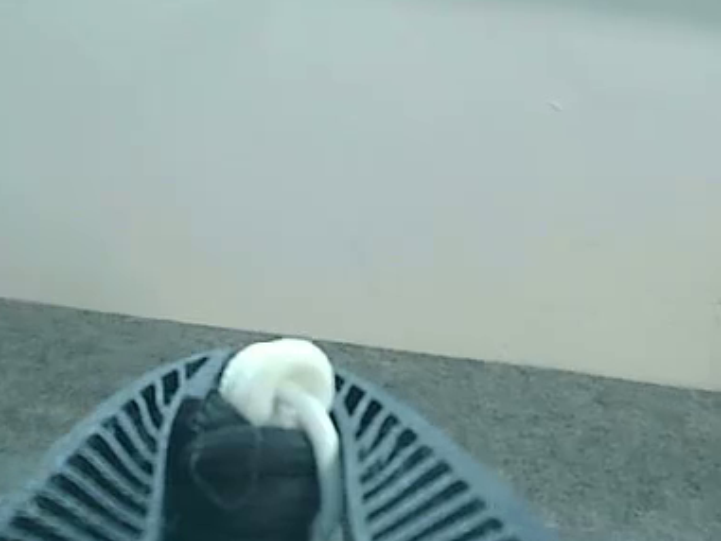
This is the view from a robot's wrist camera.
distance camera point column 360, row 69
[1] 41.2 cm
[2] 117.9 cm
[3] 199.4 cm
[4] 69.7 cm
1
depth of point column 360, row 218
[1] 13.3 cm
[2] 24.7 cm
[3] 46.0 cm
3
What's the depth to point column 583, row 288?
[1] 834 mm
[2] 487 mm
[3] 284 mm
2
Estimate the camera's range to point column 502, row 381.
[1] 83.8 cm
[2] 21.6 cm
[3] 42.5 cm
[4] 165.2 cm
3
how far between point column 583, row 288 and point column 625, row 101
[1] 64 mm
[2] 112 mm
2
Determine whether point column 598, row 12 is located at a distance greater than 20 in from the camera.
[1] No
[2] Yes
1
